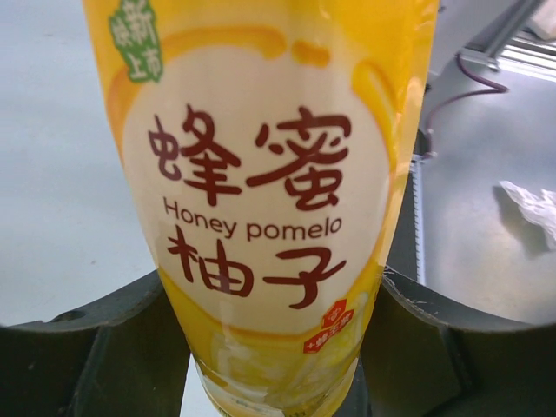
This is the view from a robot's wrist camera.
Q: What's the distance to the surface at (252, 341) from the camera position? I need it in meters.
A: 0.085
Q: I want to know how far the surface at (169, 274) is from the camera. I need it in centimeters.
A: 8.4
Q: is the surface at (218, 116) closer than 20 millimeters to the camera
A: no
